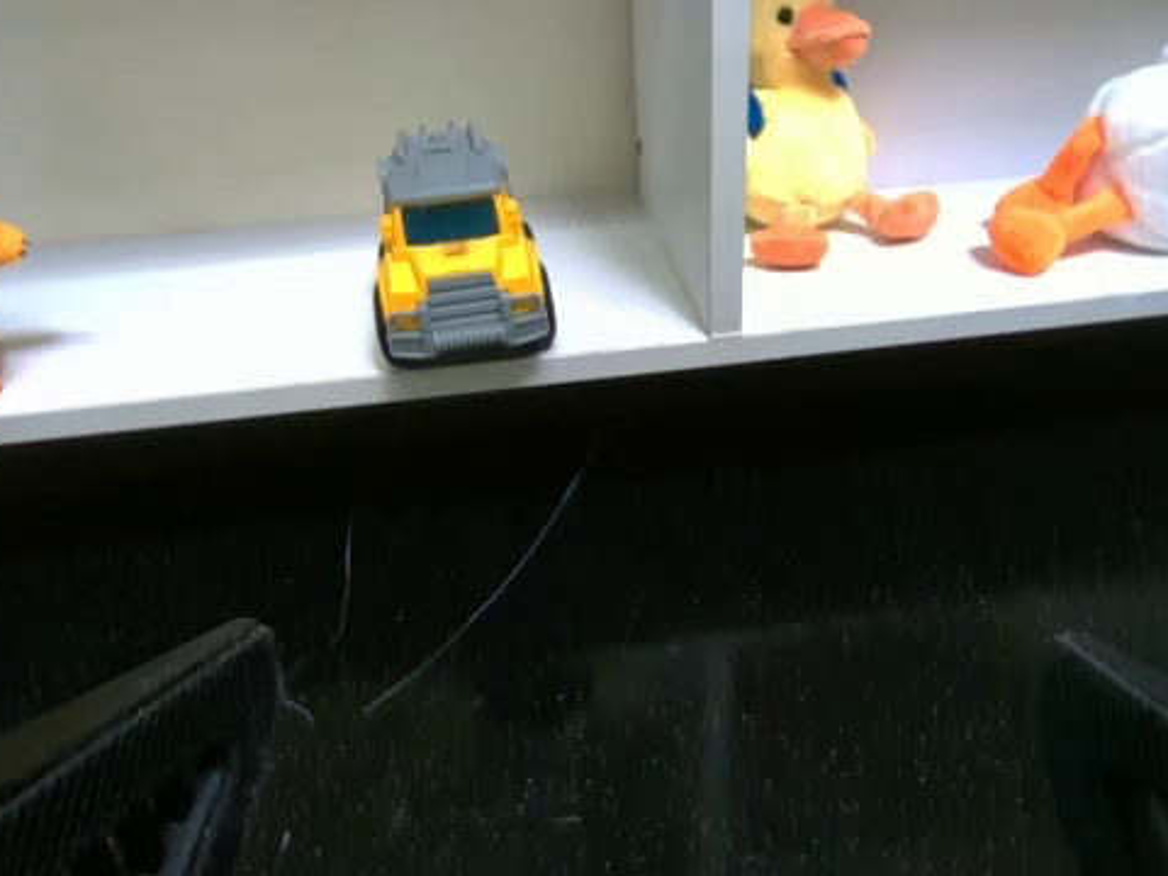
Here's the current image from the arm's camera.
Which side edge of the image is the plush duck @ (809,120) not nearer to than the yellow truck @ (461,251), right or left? left
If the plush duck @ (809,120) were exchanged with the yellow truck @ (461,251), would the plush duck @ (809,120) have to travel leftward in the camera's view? yes
